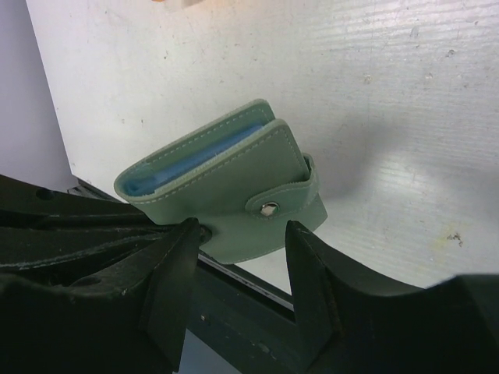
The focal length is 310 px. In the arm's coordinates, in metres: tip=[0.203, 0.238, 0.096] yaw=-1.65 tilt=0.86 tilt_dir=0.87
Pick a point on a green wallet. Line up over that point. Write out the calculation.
Green wallet: at (239, 175)
Going straight down, the gripper lands at: (257, 216)
Gap right in the image ≈ 0.005 m (measured in the arm's xy plane; from this camera angle, the point appears left of the landing spot)
Gap up in the image ≈ 0.028 m
Image right, in the arm's axes = (cos(yaw), sin(yaw)) = (cos(-1.65), sin(-1.65)) = (-0.079, -0.997)
Image up, in the arm's axes = (-sin(yaw), cos(yaw)) = (0.997, -0.079)
Move = gap right × image right + gap up × image up = 0.005 × (-0.079, -0.997) + 0.028 × (0.997, -0.079) = (0.028, -0.007) m
New position = tip + move = (0.203, 0.238) + (0.028, -0.007) = (0.231, 0.231) m
Length of the move = √(0.028² + (-0.007)²) = 0.029 m
Lined up already (within 0.02 m)? 0.029 ≥ 0.02, so no
